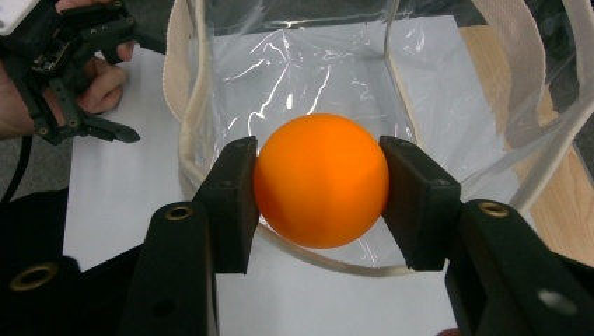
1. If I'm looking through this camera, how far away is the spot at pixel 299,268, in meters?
0.309 m
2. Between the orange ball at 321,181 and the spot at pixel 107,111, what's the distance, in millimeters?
367 mm
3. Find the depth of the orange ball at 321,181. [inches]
3.4 in
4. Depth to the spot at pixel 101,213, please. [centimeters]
32.4 cm
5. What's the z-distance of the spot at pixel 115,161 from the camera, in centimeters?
34.2 cm
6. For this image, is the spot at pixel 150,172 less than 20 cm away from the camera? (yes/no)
no
